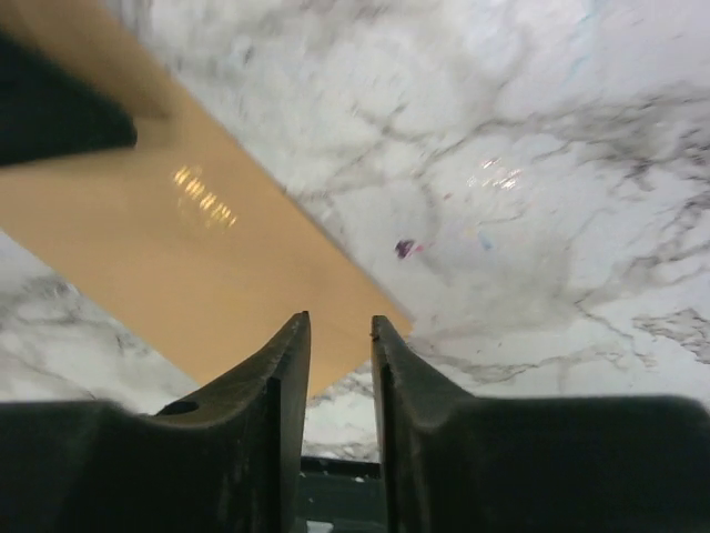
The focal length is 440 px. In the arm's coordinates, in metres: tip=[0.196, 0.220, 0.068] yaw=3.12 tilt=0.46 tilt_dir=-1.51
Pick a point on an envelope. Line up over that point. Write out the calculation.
Envelope: pixel (203, 280)
Going straight down, the gripper lands at: (351, 260)
Error right in the image ≈ -0.071 m
Error up in the image ≈ -0.010 m
Image right, in the arm's axes = (cos(yaw), sin(yaw)) = (cos(3.12), sin(3.12)) = (-1.000, 0.022)
Image up, in the arm's axes = (-sin(yaw), cos(yaw)) = (-0.022, -1.000)
Move = error right × image right + error up × image up = -0.071 × (-1.000, 0.022) + (-0.010) × (-0.022, -1.000) = (0.071, 0.008) m
New position = tip + move = (0.196, 0.220) + (0.071, 0.008) = (0.267, 0.228) m
Distance to move = √(0.071² + 0.008²) = 0.071 m
Lined up before moving (within 0.02 m)? 0.071 ≥ 0.02, so no
